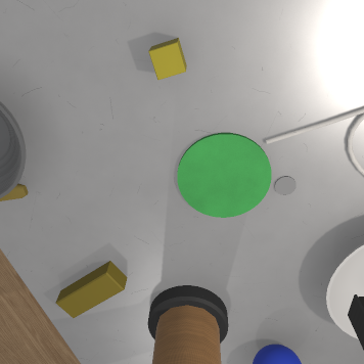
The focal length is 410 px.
Input: Give me the range from the camera to the point at (290,320).
Output: 46.5 centimeters.
Input: Give me the range from the camera to the point at (319,220).
Output: 40.0 centimeters.
Input: Give me the range from the camera to the coaster seen at (224,175).
Output: 37.7 centimeters.
Input: Give me the range from the camera to the point at (168,25).
Output: 32.2 centimeters.
Input: Give me the range from the camera to the coin seen at (285,185).
Output: 38.2 centimeters.
Input: Give me the range from the camera to the block seen at (168,58).
Output: 31.1 centimeters.
Input: Estimate, in the real 3D scene, the distance from the coaster seen at (224,175) to the coin seen at (285,185).
Output: 5.8 centimeters.
Input: Estimate the distance between the camera and the point at (151,14).
Output: 31.9 centimeters.
